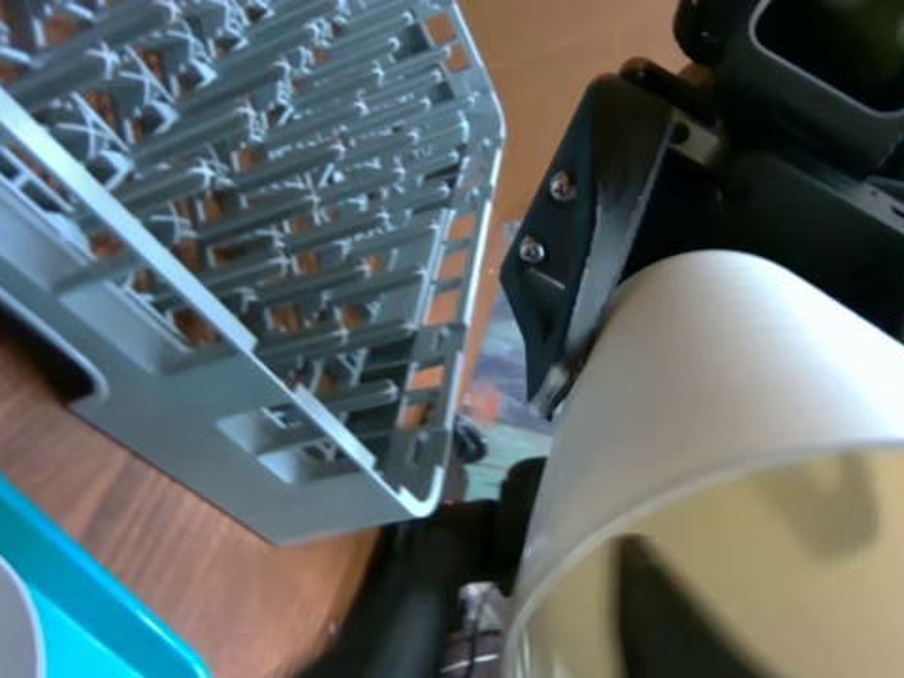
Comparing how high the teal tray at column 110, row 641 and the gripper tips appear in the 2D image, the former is lower.
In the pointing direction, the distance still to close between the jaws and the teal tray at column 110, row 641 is 11.1 cm.
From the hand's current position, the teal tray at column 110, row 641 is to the left.
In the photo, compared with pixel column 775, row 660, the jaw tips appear higher.
